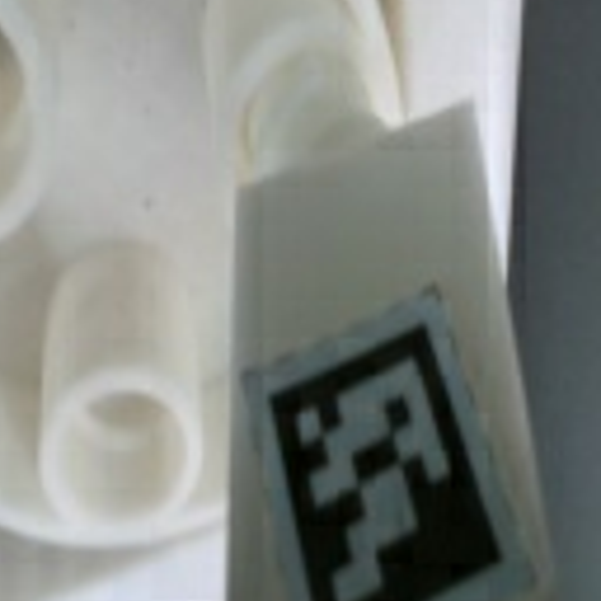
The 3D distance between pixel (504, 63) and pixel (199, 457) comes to 7.9cm.
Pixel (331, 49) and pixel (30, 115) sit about 5.0cm from each other.
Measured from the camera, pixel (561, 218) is 19.2cm away.
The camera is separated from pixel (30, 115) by 12.6cm.
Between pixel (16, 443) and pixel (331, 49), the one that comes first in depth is pixel (331, 49).
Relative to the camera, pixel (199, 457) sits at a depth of 16.1cm.
